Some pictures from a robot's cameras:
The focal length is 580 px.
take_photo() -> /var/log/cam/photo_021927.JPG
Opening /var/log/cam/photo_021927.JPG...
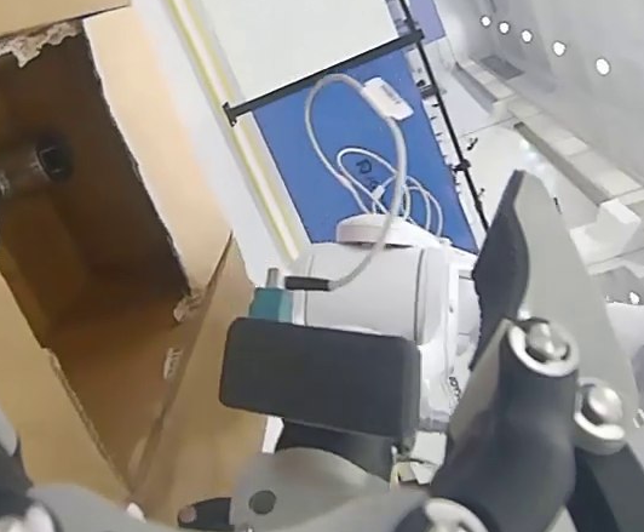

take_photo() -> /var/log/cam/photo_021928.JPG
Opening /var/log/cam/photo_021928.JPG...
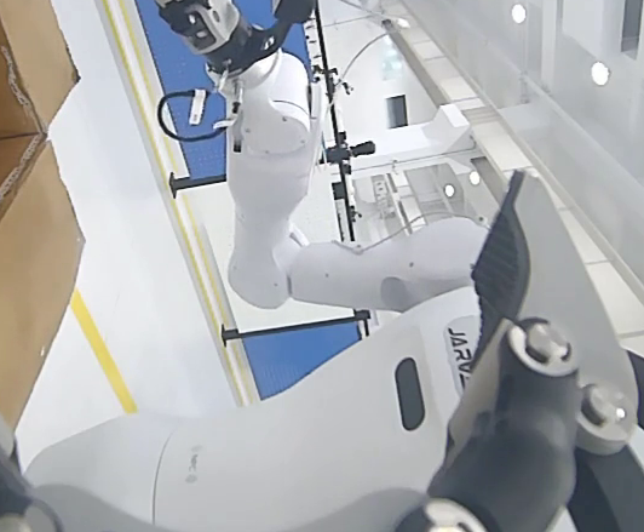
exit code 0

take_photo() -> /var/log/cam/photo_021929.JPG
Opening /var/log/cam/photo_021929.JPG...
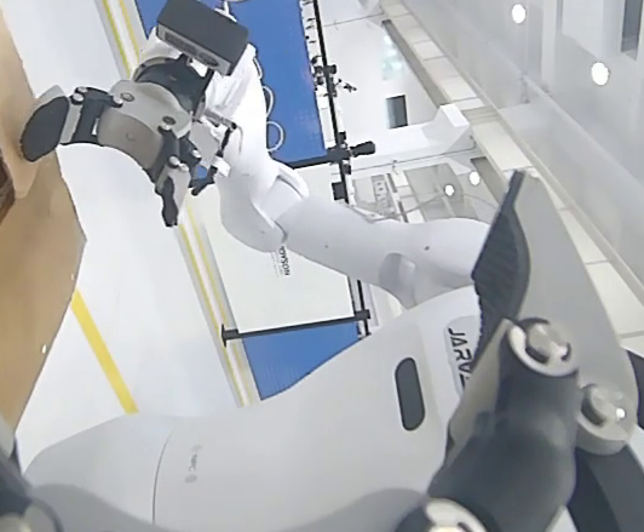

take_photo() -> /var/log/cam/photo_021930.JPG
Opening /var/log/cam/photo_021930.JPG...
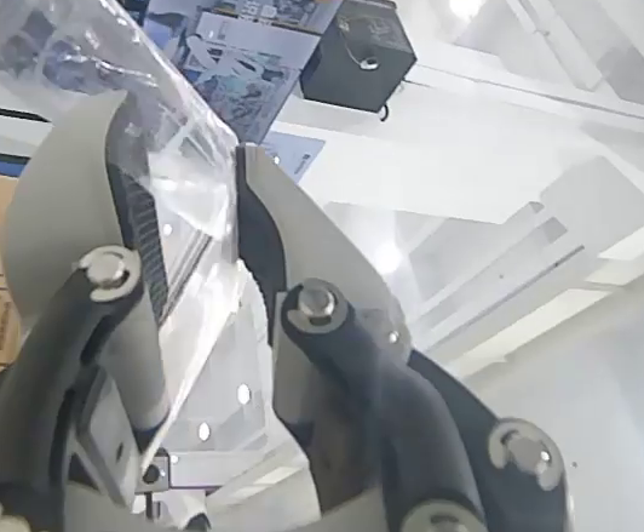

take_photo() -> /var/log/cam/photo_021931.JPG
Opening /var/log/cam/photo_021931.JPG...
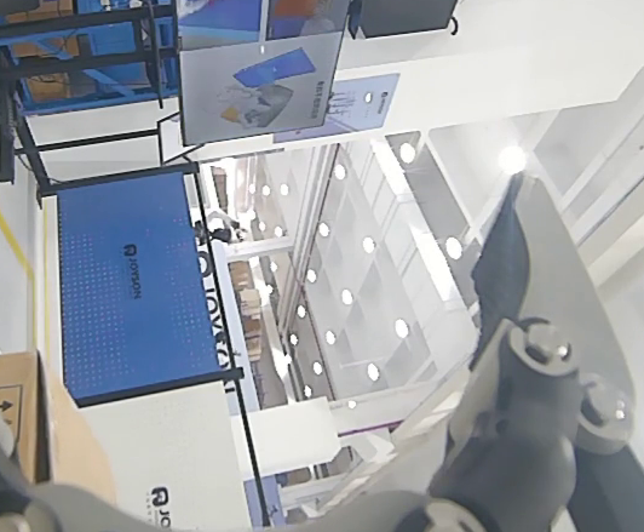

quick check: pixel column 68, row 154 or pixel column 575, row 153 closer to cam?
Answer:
Pixel column 68, row 154
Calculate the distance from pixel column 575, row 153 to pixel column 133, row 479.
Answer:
15.1 ft
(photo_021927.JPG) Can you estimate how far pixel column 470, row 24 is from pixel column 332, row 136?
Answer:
19.0 ft
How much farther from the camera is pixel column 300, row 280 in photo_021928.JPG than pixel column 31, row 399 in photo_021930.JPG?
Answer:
2.3 ft
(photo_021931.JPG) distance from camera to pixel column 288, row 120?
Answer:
10.3 ft
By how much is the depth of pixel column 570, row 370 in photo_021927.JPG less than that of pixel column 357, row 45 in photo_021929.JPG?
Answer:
23.6 ft
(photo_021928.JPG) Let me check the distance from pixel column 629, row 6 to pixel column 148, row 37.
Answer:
16.4 ft
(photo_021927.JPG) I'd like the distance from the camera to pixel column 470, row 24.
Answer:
26.4 ft
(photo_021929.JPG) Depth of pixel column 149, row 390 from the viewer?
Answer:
10.0 ft
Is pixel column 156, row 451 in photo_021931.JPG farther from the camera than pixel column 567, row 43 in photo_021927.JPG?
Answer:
Nope
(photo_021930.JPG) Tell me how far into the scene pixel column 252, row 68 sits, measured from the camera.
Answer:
8.4 ft
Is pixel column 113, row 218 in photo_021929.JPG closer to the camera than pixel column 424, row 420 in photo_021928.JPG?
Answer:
Nope
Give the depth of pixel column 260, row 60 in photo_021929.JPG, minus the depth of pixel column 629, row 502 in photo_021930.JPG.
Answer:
-6.8 ft
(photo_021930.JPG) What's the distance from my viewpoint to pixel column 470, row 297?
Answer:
19.8 ft
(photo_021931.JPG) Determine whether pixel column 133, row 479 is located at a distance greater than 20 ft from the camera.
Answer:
Nope
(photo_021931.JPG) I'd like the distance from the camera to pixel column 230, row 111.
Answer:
9.5 ft
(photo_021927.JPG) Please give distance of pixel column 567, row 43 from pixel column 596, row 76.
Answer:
1.9 ft
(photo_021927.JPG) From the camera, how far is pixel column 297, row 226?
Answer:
11.9 ft
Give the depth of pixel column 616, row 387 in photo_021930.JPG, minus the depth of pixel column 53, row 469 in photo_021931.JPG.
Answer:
17.0 ft
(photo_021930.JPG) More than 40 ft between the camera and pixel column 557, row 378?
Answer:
Nope
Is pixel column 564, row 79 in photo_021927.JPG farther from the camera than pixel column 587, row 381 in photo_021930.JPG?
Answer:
Yep
